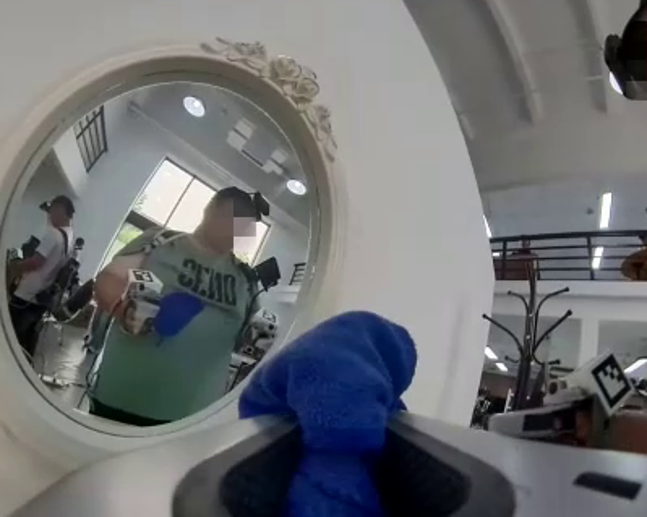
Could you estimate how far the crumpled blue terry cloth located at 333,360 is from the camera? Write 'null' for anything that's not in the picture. 0.092 m
